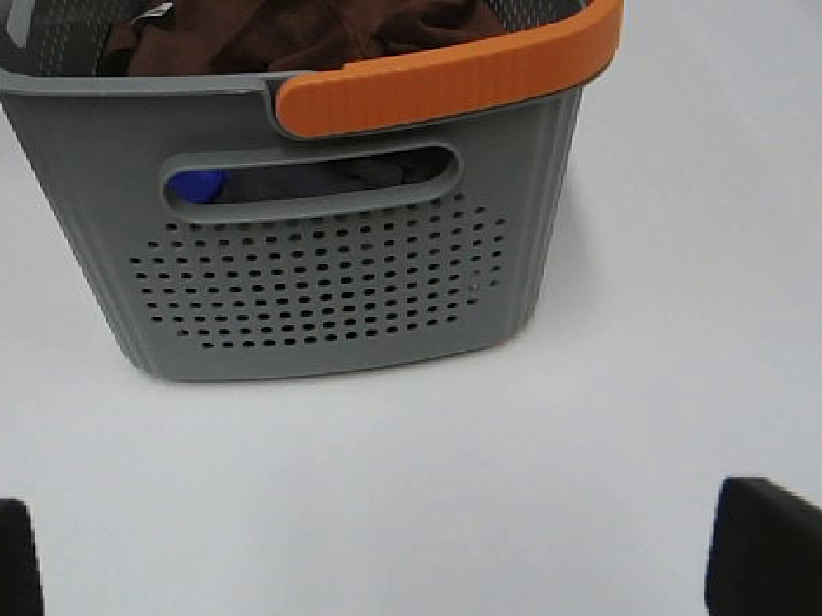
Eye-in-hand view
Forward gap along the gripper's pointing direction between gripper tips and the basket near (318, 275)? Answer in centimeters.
~27.0 centimeters
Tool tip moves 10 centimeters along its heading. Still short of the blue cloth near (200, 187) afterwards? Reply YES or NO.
YES
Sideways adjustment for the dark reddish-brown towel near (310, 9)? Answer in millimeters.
left: 26 millimeters
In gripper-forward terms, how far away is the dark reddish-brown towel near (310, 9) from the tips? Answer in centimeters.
~41.8 centimeters
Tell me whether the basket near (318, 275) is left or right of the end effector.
left
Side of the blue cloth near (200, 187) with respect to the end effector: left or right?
left
